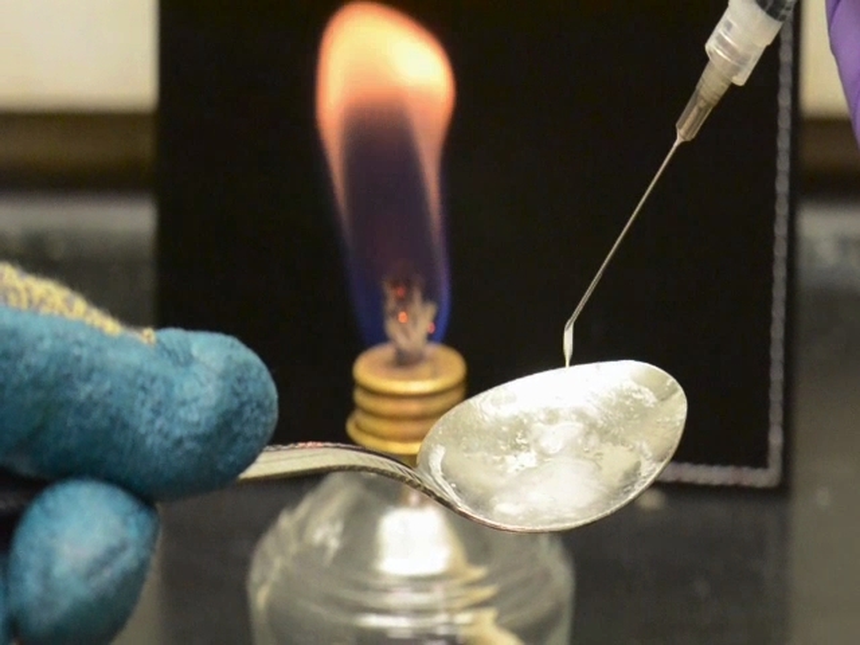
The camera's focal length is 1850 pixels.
Tell me the distance between the camera and the point at (x=55, y=389). Answer in metres. Just the number. 0.243
Does the silver spoon lie beyond 0.6 metres of the camera? (Y/N) N
Depth to the spoon handle, please. Answer in metres. Just the number. 0.288
What depth does the camera see the syringe needle at (metres)? Just the number. 0.362
